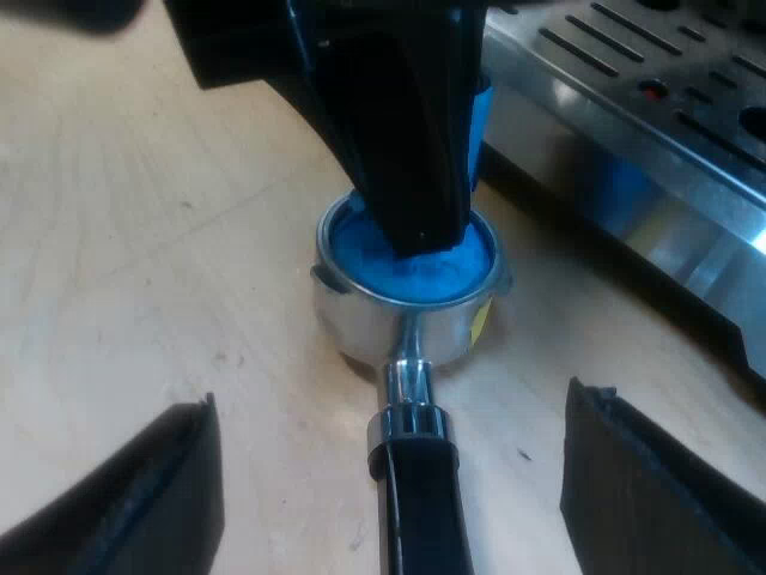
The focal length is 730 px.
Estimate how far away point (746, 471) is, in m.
0.236
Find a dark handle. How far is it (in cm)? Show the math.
Position in the image: (424, 542)
Opposite edges: (379, 512), (461, 504)
Apparent size = √((461 - 379)² + (512 - 504)²) = 82 px
Actual size ≈ 2.3 cm
Depth = focal length × actual size / apparent size = 730 × 2.3 / 82 = 20.5 cm
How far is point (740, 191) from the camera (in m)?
0.233
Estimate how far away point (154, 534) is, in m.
0.086
